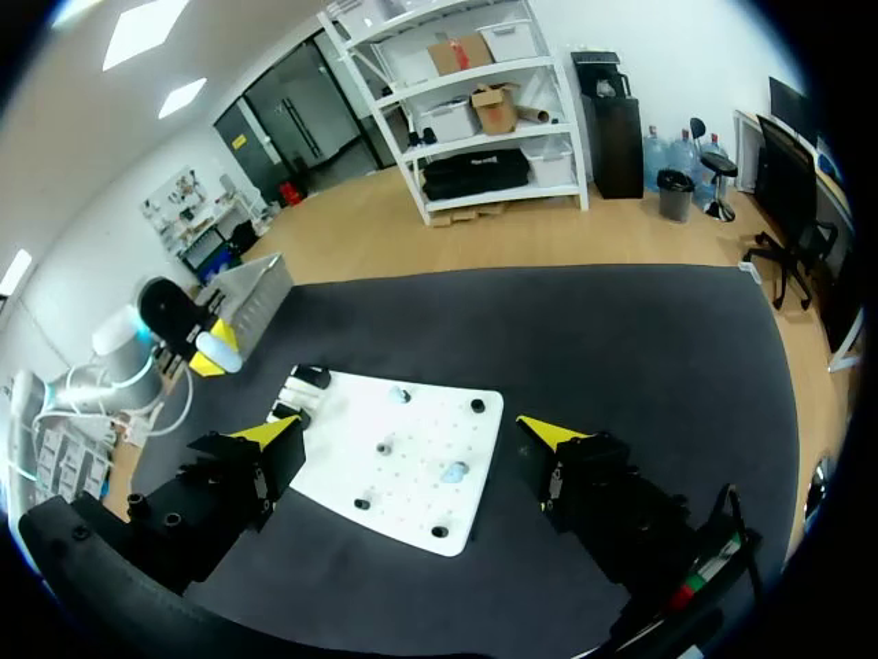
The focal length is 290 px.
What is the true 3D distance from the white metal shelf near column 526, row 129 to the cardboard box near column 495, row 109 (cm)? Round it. 22
